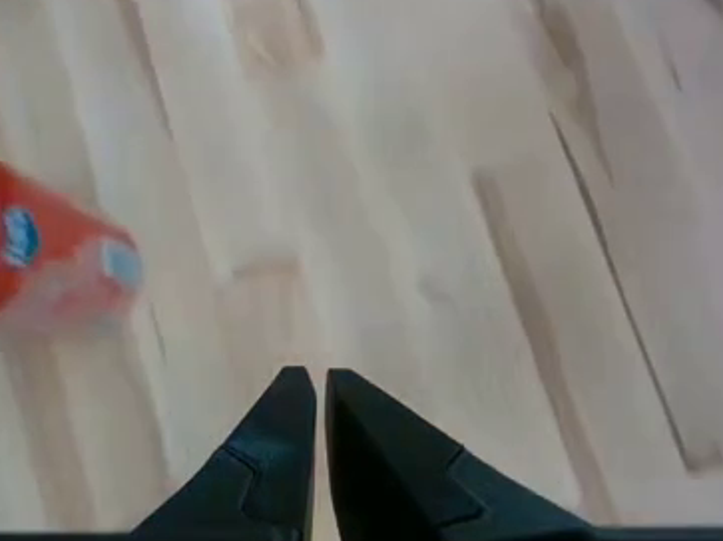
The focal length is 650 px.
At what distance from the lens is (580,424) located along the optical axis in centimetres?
29.7

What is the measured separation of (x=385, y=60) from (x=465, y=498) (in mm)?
288

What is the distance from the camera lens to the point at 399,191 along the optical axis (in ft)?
1.034

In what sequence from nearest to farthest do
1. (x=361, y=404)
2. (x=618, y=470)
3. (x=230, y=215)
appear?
(x=361, y=404)
(x=618, y=470)
(x=230, y=215)

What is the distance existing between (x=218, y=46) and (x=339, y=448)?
0.287 m

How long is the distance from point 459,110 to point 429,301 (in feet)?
0.302

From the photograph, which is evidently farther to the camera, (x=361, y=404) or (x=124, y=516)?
(x=124, y=516)

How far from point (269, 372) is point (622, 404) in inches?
6.16

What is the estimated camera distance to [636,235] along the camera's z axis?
1.007 ft

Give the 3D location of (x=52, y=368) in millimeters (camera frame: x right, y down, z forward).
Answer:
(-158, 50, 311)

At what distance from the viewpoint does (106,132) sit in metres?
0.327

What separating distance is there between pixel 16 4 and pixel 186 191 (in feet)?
0.495

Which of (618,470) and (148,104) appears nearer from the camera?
(618,470)

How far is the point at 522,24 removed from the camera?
323 mm

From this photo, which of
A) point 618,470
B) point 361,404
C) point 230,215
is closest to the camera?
point 361,404

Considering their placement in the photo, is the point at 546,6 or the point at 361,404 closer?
the point at 361,404

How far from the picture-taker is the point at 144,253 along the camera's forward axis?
1.041 feet

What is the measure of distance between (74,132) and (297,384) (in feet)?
0.939

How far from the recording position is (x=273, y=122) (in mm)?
323

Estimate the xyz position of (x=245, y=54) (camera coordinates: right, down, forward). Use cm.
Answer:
(-6.0, -11.0, 32.9)

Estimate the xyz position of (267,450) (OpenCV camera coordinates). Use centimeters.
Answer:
(-1.1, 2.1, 7.3)

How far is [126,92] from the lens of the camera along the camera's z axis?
0.330m

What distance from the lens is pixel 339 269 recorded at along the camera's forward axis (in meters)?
0.312
